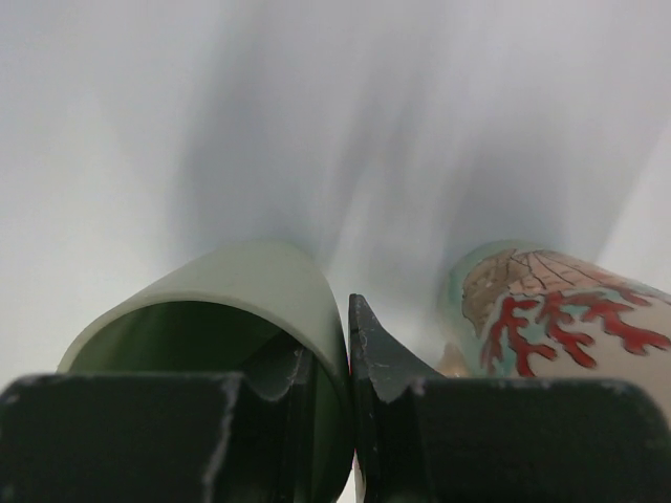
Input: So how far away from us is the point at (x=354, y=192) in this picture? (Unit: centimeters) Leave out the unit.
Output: 20.1
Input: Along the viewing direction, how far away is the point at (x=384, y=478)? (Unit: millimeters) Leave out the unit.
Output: 62
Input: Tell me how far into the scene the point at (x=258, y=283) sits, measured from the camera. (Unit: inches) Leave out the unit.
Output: 4.7
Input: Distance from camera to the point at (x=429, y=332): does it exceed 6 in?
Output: yes
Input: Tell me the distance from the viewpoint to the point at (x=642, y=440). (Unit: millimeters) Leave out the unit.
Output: 31
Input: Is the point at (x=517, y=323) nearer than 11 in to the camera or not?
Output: yes
